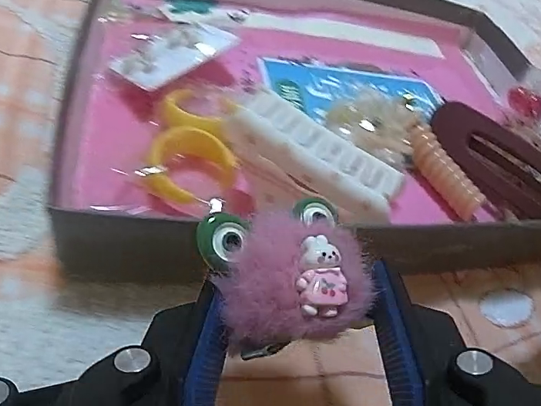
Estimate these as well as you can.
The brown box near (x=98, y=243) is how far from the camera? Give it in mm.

142

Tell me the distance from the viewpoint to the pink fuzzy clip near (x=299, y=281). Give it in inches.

3.8

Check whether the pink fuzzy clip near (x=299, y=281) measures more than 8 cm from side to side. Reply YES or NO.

NO

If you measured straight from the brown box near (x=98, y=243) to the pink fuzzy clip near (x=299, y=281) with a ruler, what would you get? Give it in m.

0.080

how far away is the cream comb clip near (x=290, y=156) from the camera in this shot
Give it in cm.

18.0

